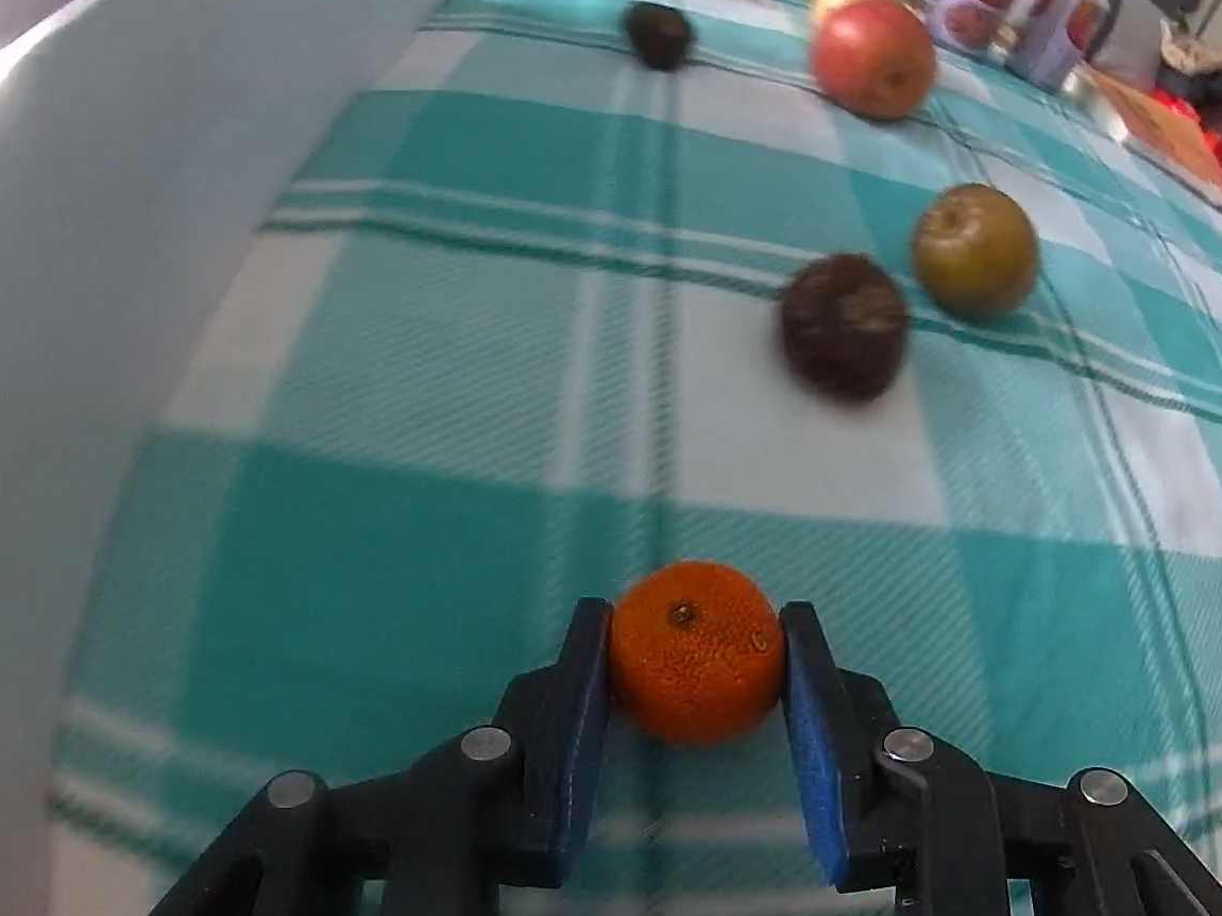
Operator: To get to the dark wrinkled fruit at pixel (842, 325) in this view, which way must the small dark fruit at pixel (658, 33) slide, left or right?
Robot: right
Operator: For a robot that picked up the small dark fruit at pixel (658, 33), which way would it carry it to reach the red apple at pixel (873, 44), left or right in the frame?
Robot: right
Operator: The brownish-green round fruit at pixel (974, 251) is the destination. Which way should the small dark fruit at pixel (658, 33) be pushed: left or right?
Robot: right
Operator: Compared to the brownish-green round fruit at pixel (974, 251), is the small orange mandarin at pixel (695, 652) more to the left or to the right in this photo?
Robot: left
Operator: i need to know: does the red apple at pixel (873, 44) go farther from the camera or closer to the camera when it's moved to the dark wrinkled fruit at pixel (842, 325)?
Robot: closer
